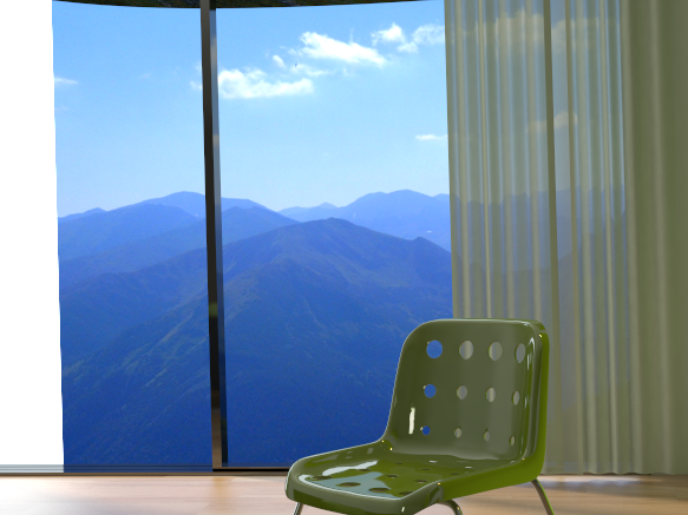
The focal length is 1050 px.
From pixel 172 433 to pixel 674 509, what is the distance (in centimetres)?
769

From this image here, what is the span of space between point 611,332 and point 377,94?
690cm

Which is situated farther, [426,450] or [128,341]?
[128,341]

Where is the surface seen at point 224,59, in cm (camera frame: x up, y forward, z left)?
(205, 1090, 123)

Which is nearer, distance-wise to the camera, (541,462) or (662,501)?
(541,462)

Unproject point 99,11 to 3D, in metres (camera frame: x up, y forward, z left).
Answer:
(2.49, 10.67, 2.47)

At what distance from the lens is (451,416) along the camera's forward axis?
2.59 metres

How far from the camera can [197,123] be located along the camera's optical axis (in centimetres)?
1086

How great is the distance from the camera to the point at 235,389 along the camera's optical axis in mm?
10841

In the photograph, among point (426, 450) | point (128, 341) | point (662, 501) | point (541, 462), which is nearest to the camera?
point (541, 462)

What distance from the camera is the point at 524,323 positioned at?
246cm

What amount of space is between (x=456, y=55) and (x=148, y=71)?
692 cm

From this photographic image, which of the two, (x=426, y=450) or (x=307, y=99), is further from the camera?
(x=307, y=99)

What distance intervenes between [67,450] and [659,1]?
7928 millimetres

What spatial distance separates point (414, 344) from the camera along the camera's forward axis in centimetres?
267

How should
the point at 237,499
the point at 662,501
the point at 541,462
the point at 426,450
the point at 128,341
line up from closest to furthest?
1. the point at 541,462
2. the point at 426,450
3. the point at 662,501
4. the point at 237,499
5. the point at 128,341

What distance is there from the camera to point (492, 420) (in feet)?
8.17

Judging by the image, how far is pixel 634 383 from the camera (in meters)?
4.26

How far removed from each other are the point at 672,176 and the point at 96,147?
24.6 feet

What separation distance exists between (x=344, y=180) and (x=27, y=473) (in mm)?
6478

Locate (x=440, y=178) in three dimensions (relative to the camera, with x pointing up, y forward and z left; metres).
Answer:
(0.81, 10.71, -0.99)

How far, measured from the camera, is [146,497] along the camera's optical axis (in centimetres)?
422

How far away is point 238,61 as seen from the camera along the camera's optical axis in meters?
10.9
